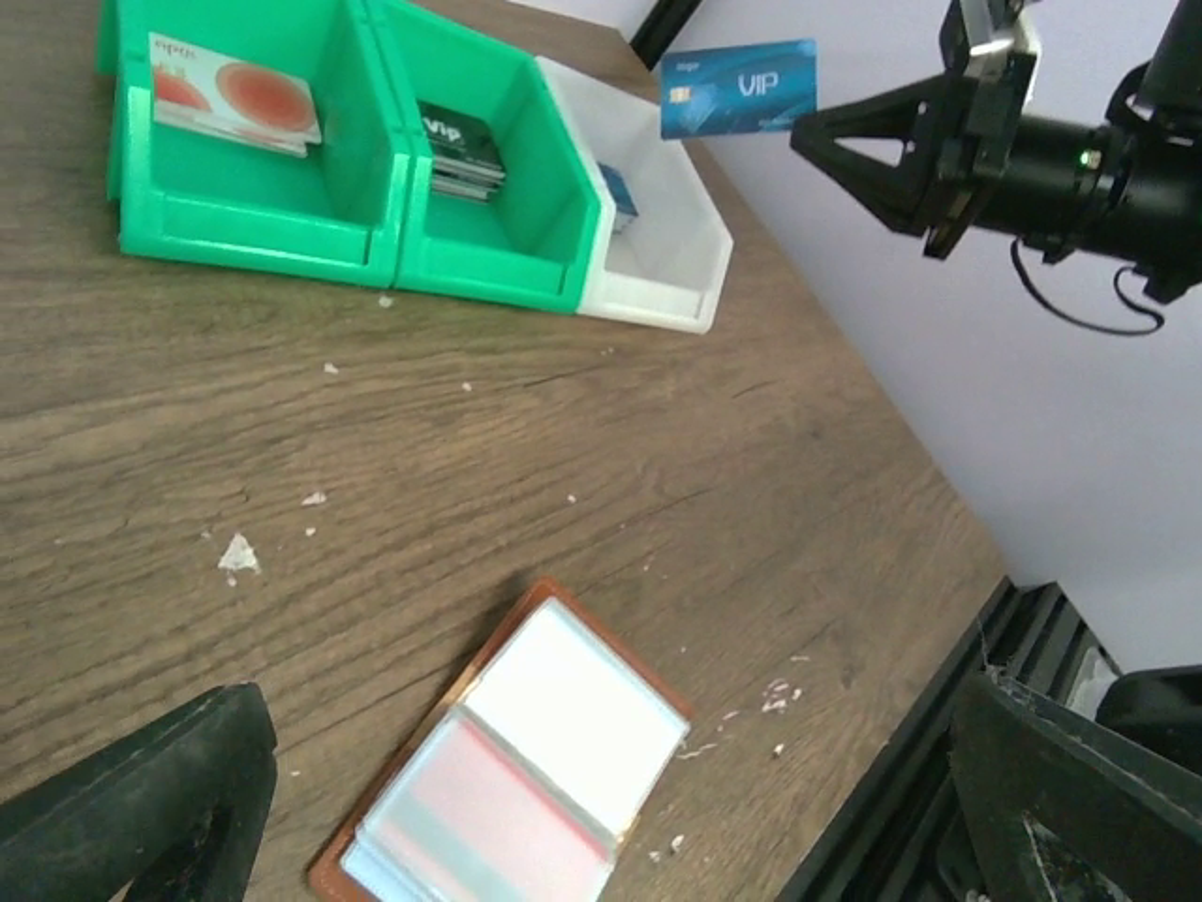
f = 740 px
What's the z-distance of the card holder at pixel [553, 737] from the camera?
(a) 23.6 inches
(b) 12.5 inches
(b)
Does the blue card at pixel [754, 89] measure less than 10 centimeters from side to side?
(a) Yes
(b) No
(a)
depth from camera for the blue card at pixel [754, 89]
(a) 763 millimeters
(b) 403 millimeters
(b)
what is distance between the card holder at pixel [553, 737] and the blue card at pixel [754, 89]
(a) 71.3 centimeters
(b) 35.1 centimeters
(b)
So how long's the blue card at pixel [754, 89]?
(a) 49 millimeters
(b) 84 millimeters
(b)
